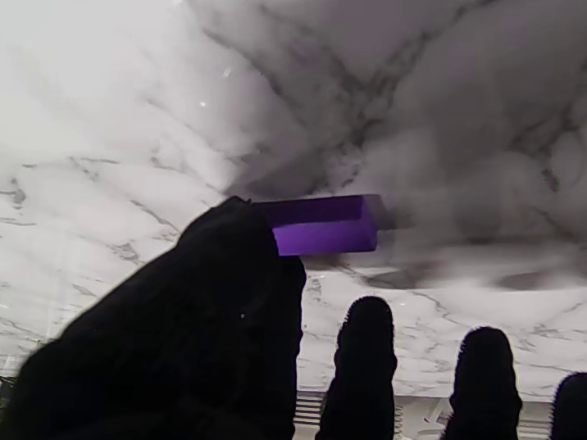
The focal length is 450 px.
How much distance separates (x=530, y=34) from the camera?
2.56 inches

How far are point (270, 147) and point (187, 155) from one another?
20 millimetres

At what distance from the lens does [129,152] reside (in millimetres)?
105

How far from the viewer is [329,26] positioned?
0.069m

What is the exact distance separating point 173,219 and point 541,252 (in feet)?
0.359

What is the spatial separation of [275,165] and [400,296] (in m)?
0.096

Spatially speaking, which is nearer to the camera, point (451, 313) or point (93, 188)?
point (93, 188)

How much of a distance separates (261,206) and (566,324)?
15.9 cm

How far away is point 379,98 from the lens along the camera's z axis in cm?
8.1

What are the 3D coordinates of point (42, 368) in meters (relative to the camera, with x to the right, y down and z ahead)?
(-0.034, 0.020, 0.062)

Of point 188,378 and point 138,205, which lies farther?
point 138,205

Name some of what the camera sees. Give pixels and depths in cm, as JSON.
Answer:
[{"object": "glossy purple rectangular block", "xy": [323, 225], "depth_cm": 10.8}]

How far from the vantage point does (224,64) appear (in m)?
0.078

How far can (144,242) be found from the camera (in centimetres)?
15.2

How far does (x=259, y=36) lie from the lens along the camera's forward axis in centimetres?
7.2

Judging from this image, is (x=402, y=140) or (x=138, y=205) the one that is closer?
(x=402, y=140)

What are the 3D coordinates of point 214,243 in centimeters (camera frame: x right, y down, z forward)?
(-1.4, 0.4, 8.2)

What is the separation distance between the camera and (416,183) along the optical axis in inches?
4.07
